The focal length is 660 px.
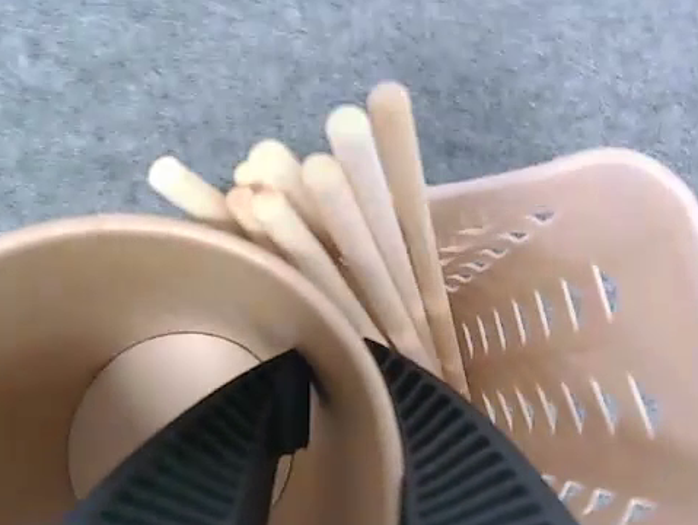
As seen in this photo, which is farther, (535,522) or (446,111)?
(446,111)

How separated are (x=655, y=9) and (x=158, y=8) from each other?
248mm

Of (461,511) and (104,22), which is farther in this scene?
(104,22)

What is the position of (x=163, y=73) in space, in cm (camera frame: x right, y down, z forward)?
(-7.6, -7.8, 27.6)

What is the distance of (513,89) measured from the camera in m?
0.308

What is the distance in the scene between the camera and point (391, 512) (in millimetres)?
94

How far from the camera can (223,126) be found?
276mm

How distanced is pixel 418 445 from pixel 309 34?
0.234 metres

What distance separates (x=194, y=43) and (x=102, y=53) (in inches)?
1.44

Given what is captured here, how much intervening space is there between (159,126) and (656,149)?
233 millimetres

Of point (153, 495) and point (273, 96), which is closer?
point (153, 495)

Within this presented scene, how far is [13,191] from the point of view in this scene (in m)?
0.254

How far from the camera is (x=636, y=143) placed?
316 mm

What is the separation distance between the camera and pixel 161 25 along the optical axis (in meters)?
0.280

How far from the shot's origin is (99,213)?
26.3 centimetres

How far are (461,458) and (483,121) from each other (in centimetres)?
23.0

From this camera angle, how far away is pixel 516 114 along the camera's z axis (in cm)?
30.6

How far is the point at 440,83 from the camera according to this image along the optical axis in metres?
0.301

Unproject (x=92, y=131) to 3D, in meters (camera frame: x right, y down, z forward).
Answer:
(-0.101, -0.051, 0.264)

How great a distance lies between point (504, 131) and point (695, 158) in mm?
103

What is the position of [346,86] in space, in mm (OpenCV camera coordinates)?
(-1, -78, 291)
